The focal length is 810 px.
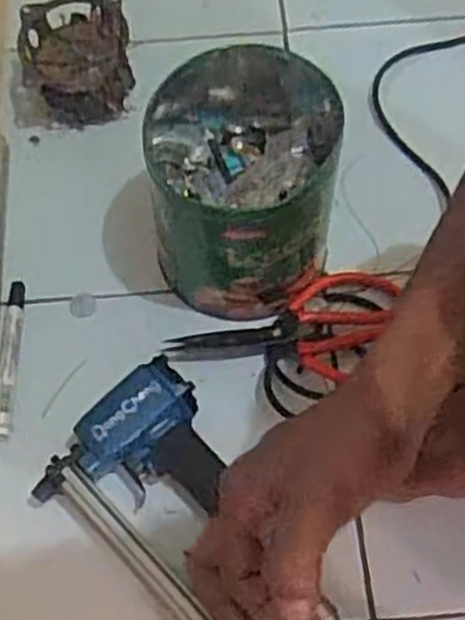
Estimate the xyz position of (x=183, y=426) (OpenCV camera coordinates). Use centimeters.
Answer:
(-3.7, 9.0, 60.7)

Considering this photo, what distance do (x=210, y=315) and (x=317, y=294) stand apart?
9.3 cm

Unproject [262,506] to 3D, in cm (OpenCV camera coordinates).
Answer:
(1.4, 9.0, 35.8)

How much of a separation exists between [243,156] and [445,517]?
341 mm

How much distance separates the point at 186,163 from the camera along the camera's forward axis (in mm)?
703

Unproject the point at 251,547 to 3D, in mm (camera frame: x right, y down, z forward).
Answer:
(9, 111, 365)

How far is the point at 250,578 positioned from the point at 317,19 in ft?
2.12

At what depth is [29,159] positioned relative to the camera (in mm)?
765

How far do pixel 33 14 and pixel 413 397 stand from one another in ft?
1.85

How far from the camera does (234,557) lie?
0.37 meters

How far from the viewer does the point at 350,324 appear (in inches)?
26.27

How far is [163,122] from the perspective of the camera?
2.308ft

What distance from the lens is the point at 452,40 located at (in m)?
0.83

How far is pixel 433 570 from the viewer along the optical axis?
0.58 m

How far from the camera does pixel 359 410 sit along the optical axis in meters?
0.37

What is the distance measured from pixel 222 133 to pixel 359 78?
0.18 m

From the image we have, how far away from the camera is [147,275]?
28.00 inches
